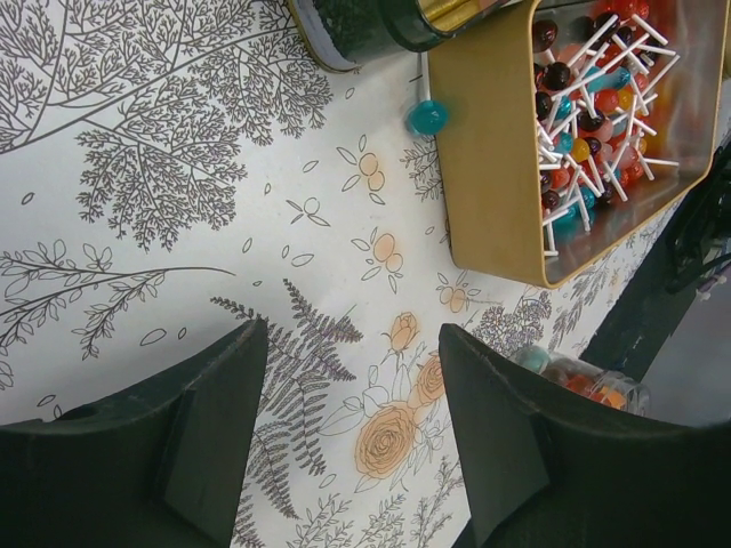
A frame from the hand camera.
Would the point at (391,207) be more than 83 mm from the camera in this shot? yes
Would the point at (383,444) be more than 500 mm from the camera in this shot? no
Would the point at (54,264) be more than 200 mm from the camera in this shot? no
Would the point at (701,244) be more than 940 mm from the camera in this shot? no
